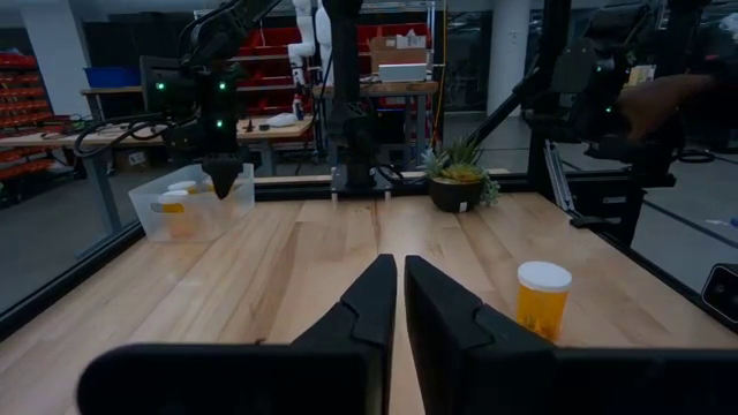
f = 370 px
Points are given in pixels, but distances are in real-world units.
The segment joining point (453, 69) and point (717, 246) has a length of 3.282 m.
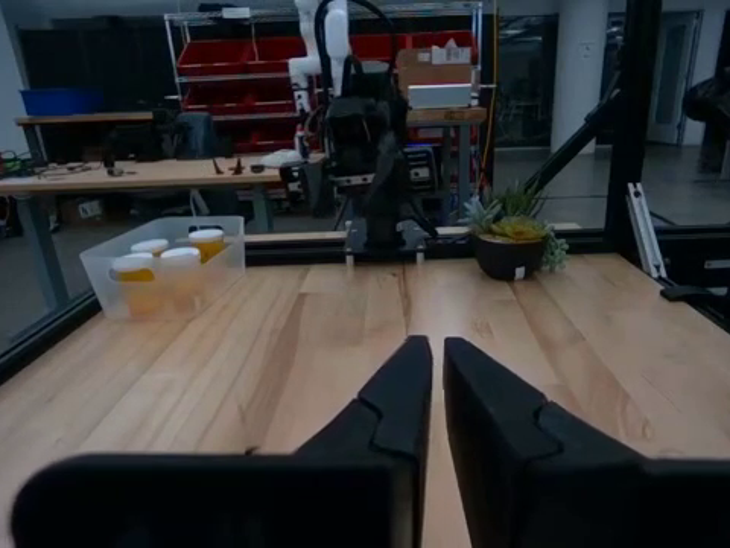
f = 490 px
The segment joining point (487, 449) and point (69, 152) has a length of 4.115 m.
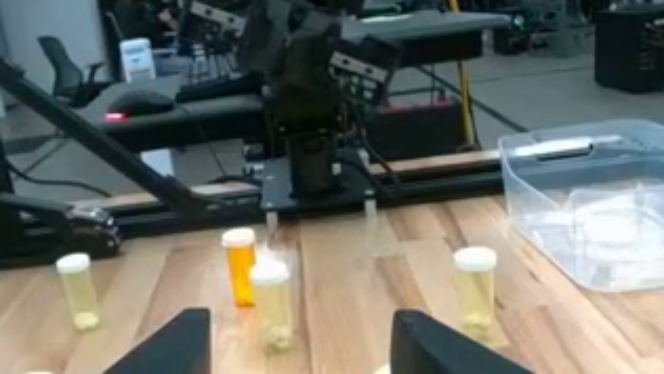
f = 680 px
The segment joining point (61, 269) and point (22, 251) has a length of 0.193 m.
